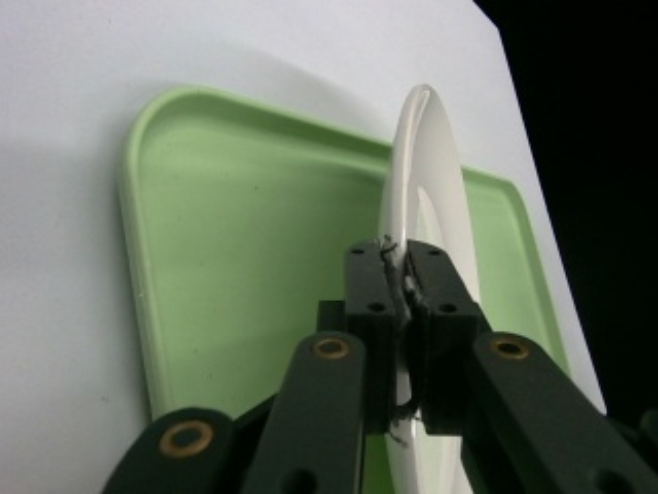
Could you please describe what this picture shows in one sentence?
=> A black gripper is holding a white plate upright by its edge over a light green tray on a white surface.
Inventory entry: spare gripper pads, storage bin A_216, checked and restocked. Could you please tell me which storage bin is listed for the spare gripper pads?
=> The spare gripper pads are listed in storage bin A_216.
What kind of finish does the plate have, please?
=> Plain, smooth and glossy
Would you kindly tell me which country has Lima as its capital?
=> Lima is the capital of Peru.
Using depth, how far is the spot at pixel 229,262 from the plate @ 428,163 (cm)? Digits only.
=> 11.7
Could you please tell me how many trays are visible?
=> There is one tray in view.
